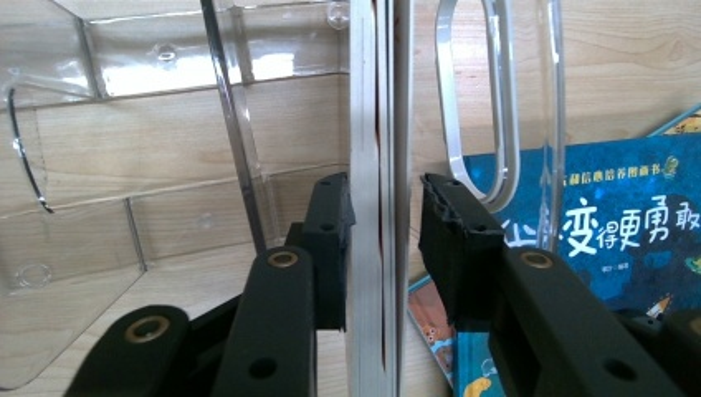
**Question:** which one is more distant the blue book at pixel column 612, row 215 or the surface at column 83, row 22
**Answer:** I'd go with the blue book at pixel column 612, row 215.

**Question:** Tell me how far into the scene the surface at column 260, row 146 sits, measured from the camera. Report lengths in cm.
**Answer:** The camera is 22.1 cm from the surface at column 260, row 146.

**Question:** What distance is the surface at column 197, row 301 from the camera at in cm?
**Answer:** About 23.0 cm from the camera.

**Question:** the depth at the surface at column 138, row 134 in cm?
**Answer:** 20.7 cm, roughly.

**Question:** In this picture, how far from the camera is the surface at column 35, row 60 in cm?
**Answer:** The surface at column 35, row 60 sits about 19.1 cm away.

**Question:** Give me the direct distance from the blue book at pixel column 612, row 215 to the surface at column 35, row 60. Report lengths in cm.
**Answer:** About 36.6 cm.

